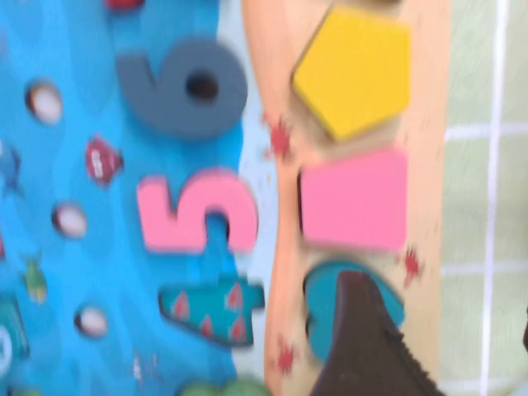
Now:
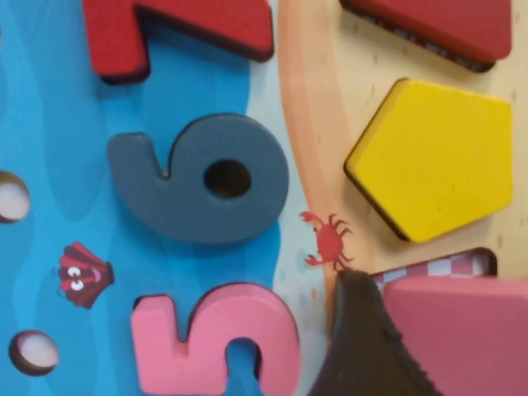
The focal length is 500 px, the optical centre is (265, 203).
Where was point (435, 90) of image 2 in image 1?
[355, 17]
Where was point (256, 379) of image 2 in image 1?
[227, 241]
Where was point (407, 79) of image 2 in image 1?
[336, 9]
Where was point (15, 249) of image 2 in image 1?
[52, 139]
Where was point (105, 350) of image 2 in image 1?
[119, 215]
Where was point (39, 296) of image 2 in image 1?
[70, 175]
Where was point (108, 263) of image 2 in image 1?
[120, 151]
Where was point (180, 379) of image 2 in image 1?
[172, 234]
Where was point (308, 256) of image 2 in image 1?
[266, 148]
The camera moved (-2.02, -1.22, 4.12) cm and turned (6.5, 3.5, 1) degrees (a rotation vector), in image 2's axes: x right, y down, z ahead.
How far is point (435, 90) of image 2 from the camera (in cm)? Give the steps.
Match in image 1: (355, 17)
Lens distortion: small
With the camera's turn undone = (355, 17) rotated by (-6.5, -3.5, -1) degrees = (319, 79)
Disparity in x = 319 - 435 = -116 px
Pixels from centre = 319 - 265 = 54 px
Depth = (focal length * move right - pixels from centre * move ahead) / disparity = (500 * (-2.02) - 54 * 4.12) / (-116) = (-1010 - 222.48) / (-116) = -1232.48 / (-116) = 10.6 cm
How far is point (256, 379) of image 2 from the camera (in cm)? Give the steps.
Match in image 1: (227, 241)
Lens distortion: small
With the camera's turn undone = (227, 241) rotated by (-6.5, -3.5, -1) degrees = (196, 300)
Disparity in y = 300 - 379 = -79 px
Pixels from centre = 300 - 203 = 97 px
Depth = (focal length * move down - pixels from centre * move ahead) / disparity = (500 * (-1.22) - 97 * 4.12) / (-79) = (-610 - 399.64) / (-79) = -1009.64 / (-79) = 12.8 cm
